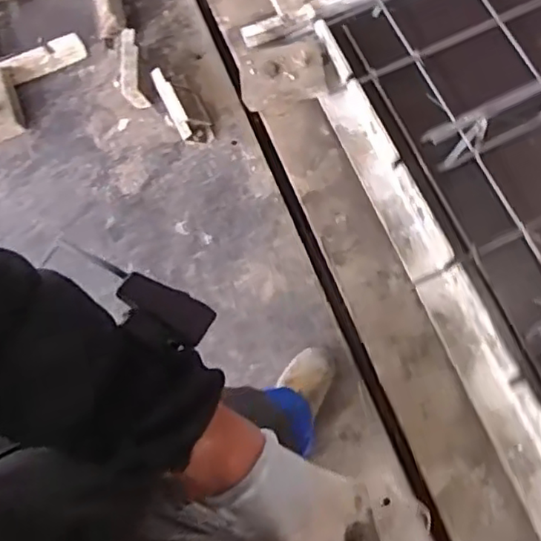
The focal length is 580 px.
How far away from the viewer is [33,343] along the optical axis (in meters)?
0.40

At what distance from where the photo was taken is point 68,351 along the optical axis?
40.9 centimetres

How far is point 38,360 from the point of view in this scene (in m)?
0.40

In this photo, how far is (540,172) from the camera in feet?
3.11

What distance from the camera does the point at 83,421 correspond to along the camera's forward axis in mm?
424

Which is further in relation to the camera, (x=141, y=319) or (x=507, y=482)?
(x=507, y=482)

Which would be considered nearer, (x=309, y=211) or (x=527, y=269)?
(x=527, y=269)

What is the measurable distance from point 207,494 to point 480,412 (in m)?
0.59

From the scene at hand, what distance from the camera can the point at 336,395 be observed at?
1.37m

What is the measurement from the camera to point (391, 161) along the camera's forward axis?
3.180 ft

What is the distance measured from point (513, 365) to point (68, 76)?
4.808 feet

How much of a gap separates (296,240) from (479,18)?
0.71 metres

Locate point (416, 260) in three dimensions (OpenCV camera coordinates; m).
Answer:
(0.245, -0.019, 0.959)

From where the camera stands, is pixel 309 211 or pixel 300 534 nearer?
pixel 300 534

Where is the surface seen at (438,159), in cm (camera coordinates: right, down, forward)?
(29.7, -19.1, 97.4)

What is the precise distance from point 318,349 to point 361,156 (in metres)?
0.52

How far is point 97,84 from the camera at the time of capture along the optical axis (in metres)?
1.71

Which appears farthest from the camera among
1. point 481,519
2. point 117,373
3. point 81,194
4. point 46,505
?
point 81,194

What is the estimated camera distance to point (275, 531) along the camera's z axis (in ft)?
1.46

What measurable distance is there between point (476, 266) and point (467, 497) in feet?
1.08

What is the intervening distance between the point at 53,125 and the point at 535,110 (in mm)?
1315

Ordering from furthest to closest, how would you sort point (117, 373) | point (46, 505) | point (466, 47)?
point (466, 47) → point (46, 505) → point (117, 373)

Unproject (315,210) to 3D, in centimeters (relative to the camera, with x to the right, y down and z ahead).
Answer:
(8.5, -11.2, 106.2)
